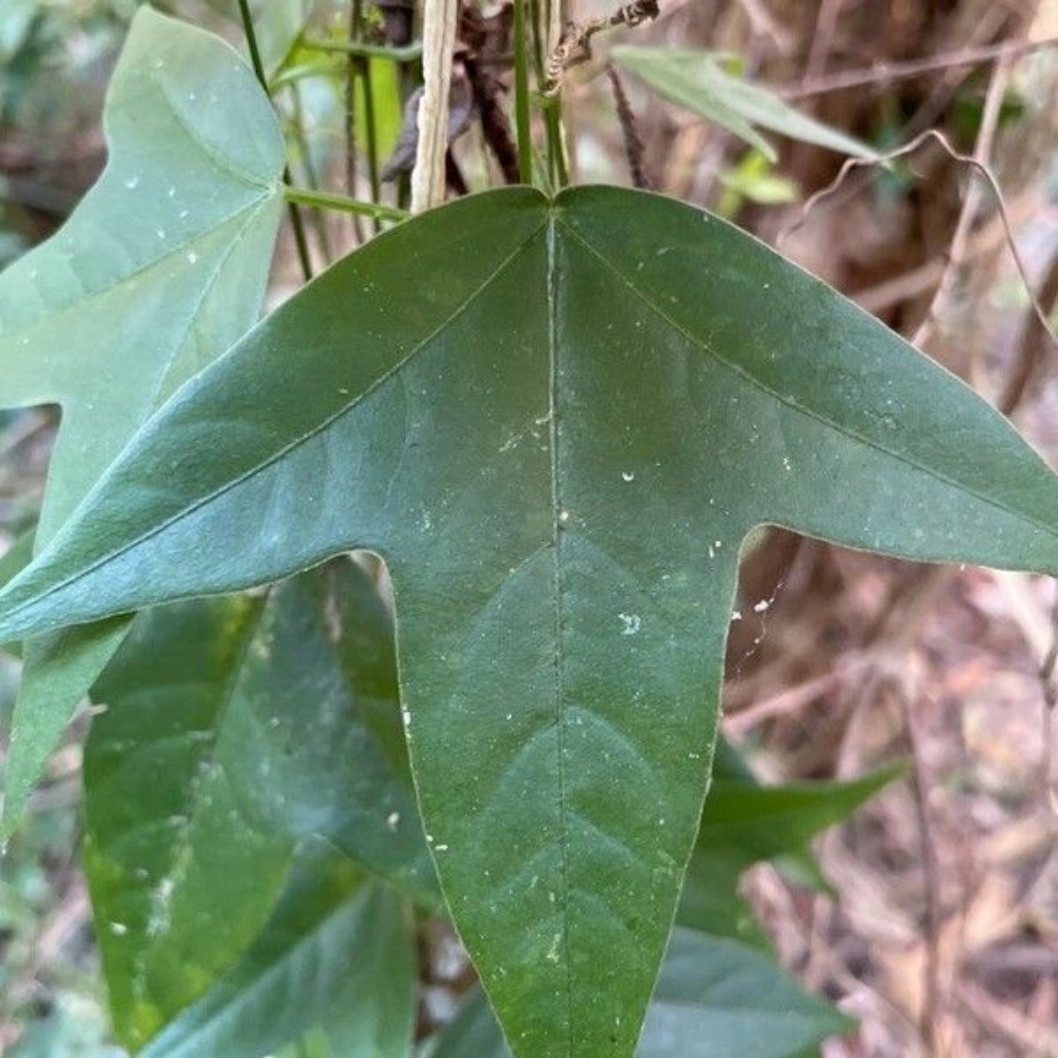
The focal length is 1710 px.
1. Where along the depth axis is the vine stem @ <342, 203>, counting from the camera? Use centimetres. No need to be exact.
about 19 cm
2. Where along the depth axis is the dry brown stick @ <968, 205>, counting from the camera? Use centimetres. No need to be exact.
about 25 cm
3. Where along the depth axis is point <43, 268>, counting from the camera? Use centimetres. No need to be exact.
about 19 cm
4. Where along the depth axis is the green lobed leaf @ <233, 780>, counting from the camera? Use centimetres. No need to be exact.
about 22 cm
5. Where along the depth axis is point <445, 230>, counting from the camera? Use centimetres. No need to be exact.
about 18 cm
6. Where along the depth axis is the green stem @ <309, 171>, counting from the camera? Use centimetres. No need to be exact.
about 25 cm
